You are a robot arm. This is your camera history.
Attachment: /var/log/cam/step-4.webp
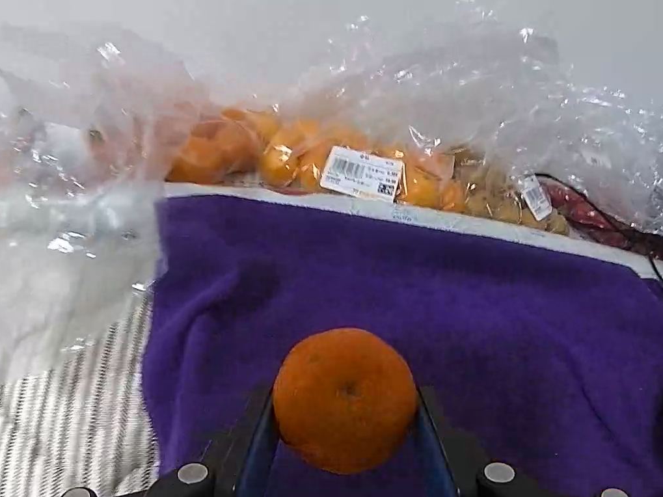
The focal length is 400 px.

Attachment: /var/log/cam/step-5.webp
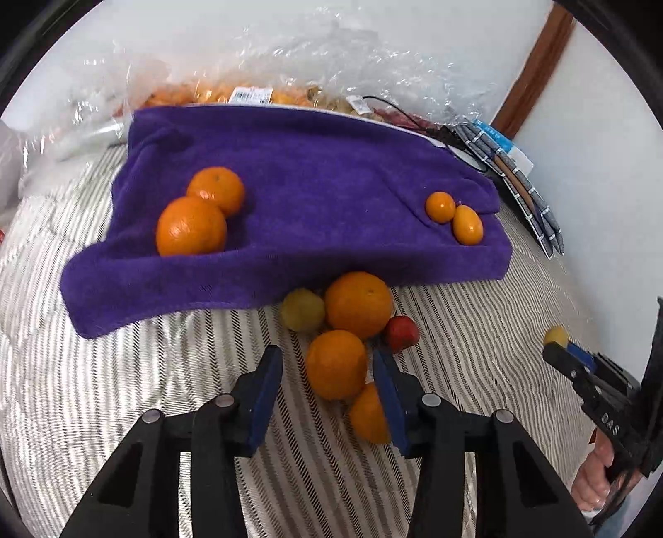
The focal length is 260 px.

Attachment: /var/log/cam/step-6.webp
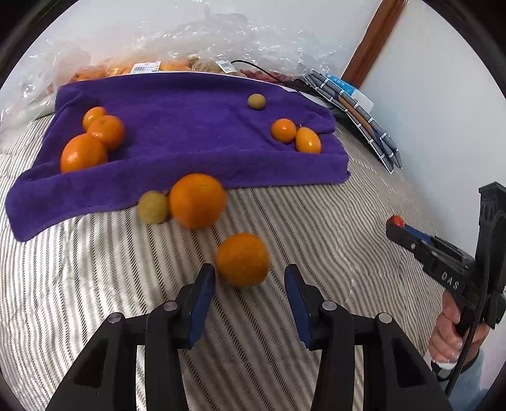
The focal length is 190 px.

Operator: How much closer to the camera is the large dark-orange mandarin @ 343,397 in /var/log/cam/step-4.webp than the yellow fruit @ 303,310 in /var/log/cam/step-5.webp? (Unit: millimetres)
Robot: 33 mm
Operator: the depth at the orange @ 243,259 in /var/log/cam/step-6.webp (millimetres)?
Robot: 111 mm
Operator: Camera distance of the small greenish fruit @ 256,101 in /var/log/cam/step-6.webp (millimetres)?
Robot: 255 mm
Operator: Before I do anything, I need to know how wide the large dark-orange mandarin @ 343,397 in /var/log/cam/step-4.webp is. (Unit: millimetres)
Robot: 40 mm
